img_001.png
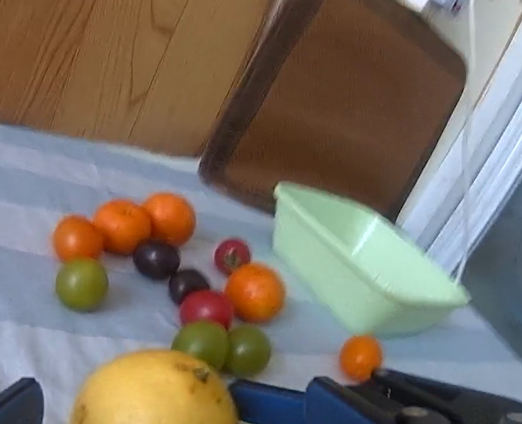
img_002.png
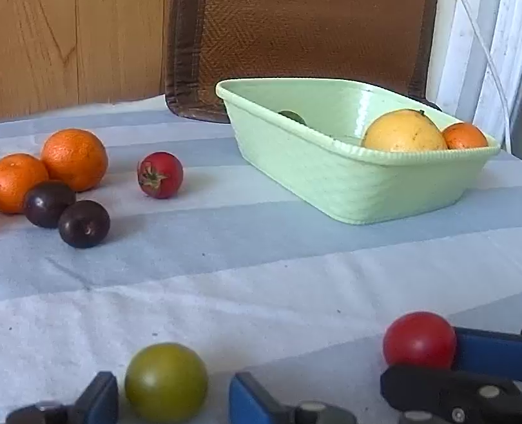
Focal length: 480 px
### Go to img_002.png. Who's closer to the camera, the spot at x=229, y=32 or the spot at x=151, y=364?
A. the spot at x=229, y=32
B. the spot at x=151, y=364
B

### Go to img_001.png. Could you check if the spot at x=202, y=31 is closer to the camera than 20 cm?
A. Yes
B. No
B

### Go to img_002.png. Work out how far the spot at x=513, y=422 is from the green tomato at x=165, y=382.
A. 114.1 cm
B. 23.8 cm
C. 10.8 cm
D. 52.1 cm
C

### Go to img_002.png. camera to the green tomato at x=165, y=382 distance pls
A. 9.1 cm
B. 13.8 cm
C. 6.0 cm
B

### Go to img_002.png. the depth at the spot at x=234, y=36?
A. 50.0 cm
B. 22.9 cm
A

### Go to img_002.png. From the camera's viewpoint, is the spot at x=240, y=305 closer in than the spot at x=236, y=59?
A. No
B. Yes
B

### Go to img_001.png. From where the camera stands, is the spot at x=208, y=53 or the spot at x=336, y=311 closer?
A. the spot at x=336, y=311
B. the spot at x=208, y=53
A

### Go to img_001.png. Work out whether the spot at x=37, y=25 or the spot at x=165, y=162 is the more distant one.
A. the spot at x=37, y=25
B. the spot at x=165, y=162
B

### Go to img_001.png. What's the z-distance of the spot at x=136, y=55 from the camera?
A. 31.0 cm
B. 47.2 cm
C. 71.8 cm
B

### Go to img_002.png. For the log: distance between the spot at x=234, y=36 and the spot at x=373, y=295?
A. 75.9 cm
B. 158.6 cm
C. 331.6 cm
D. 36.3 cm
D

